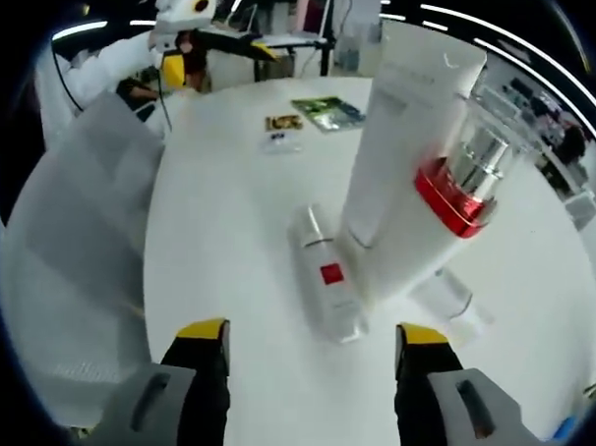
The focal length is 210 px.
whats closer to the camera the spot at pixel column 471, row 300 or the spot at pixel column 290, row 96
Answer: The spot at pixel column 471, row 300, by the look of it.
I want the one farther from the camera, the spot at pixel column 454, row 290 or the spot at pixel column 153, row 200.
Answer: The spot at pixel column 153, row 200 is further.
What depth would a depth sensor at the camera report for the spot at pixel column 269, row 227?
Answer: It's about 0.215 m away.
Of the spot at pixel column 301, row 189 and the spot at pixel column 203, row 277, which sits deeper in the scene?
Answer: The more distant is the spot at pixel column 301, row 189.
